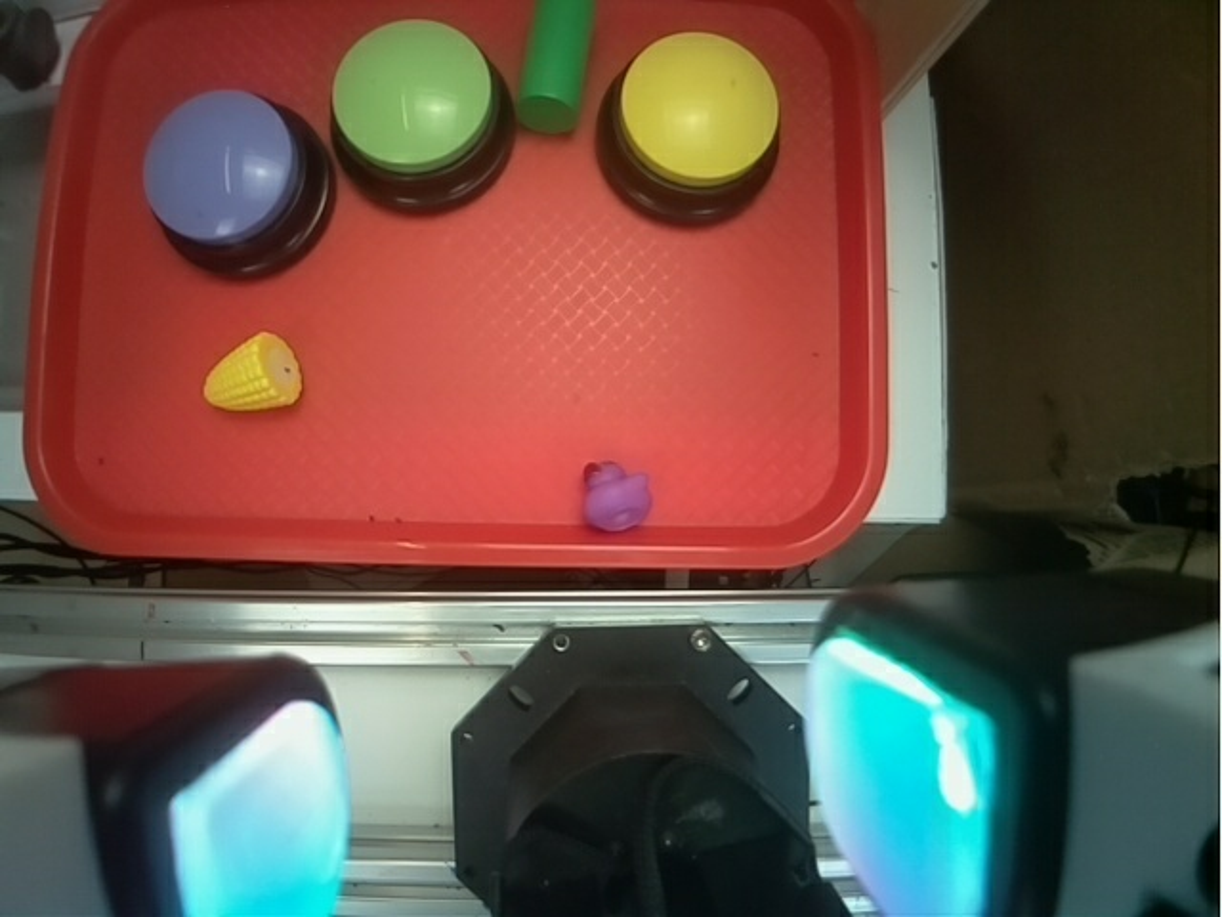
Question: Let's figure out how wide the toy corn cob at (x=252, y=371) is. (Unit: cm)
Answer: 3.7 cm

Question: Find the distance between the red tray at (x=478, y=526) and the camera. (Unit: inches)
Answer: 11.4 in

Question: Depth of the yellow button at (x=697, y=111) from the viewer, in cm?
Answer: 26.1 cm

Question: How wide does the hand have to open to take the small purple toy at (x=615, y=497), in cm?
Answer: 3.0 cm

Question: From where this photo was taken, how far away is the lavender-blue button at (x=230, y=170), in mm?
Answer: 257 mm

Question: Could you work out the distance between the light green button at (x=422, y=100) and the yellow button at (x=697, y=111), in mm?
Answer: 116 mm

